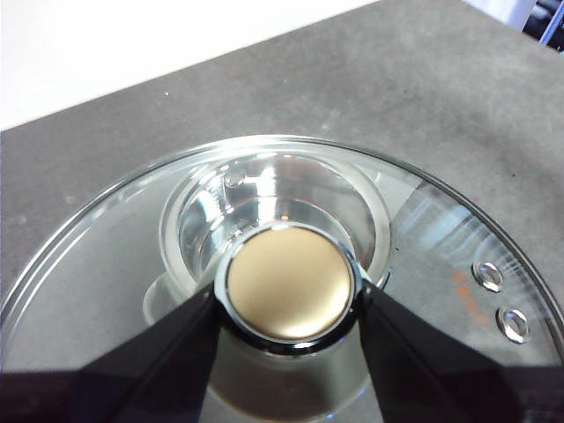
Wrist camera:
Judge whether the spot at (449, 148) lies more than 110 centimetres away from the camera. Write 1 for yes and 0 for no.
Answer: 0
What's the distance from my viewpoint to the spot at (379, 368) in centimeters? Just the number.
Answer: 10.5
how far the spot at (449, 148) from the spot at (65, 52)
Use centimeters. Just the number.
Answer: 62.8
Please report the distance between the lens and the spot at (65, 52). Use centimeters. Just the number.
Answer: 62.4
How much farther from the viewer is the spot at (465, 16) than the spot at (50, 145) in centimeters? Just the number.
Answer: 26.4
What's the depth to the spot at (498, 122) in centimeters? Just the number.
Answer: 69.8
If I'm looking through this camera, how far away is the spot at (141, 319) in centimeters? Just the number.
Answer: 46.5
